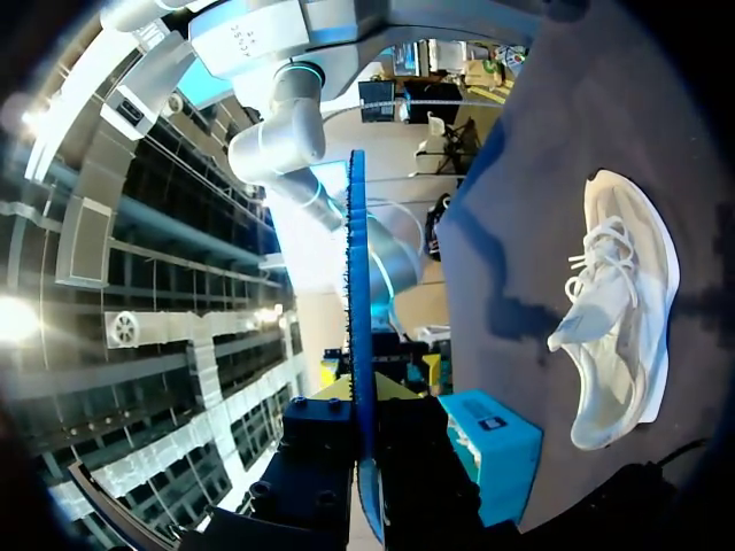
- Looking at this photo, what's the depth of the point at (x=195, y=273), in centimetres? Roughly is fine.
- 446 cm.
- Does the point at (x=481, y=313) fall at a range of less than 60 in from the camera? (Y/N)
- Y.
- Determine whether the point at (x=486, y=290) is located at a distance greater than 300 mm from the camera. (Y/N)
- Y.
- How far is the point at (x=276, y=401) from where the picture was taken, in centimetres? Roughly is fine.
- 621 cm.
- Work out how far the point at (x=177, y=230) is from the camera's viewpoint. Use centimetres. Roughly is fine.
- 378 cm.
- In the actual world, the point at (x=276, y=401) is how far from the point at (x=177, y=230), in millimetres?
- 5315 mm.
